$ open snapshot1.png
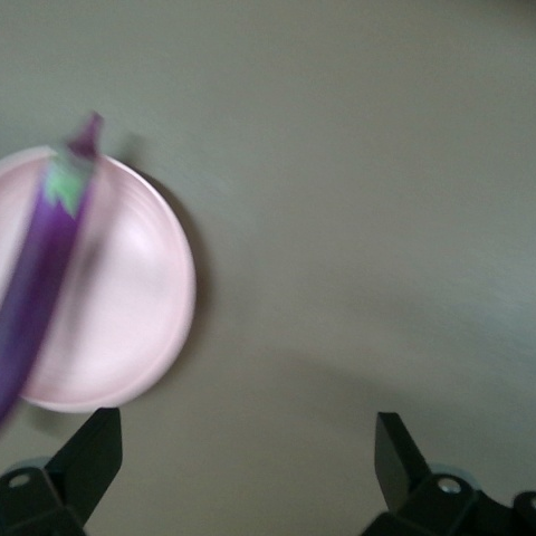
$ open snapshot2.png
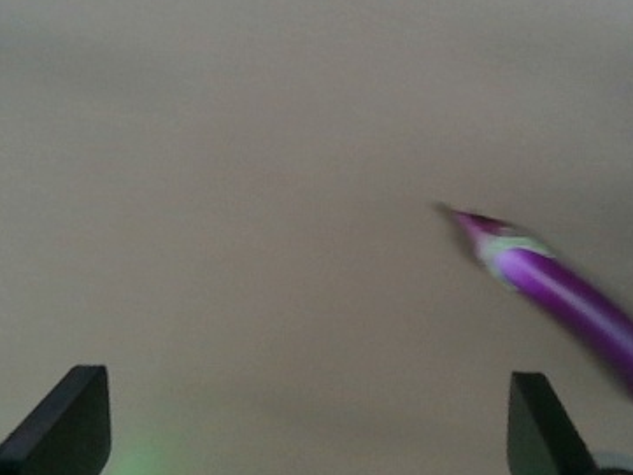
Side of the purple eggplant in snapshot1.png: left.
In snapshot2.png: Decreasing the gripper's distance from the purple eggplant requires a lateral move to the right.
